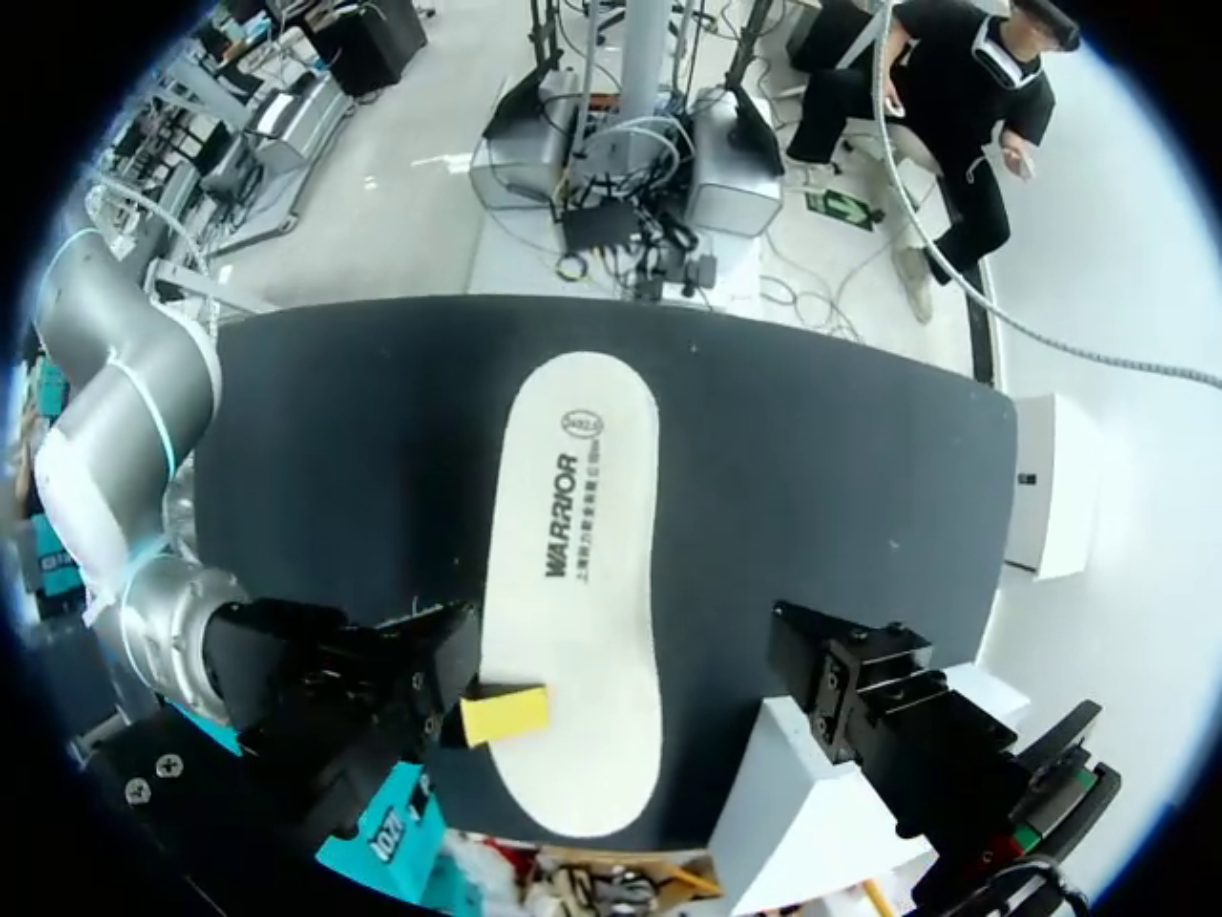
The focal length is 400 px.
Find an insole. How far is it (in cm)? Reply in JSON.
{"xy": [566, 602], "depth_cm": 16.2}
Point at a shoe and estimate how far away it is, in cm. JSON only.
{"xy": [913, 272], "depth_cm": 105.8}
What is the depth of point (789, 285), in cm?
109.8
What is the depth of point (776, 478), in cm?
35.8
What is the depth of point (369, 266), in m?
1.01
